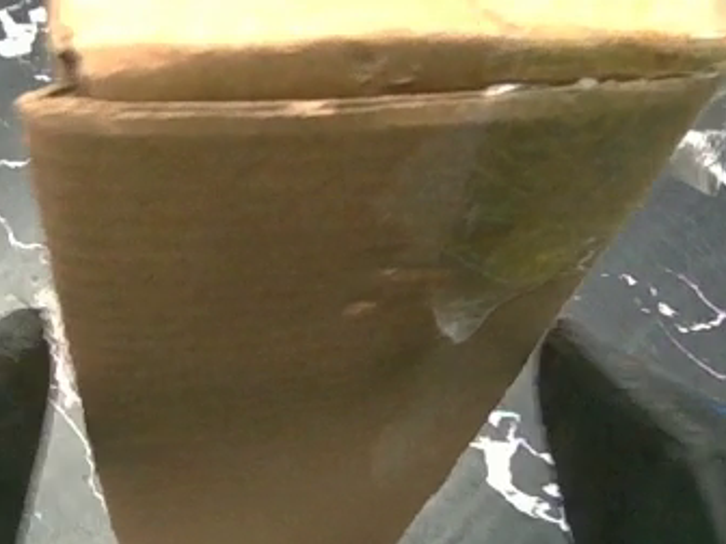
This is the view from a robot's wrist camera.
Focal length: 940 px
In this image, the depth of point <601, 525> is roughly 124 mm.
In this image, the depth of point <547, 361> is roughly 148 mm.
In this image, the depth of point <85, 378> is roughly 112 mm.
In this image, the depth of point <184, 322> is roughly 103 mm.
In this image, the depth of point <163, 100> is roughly 74 mm.
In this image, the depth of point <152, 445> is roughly 134 mm.
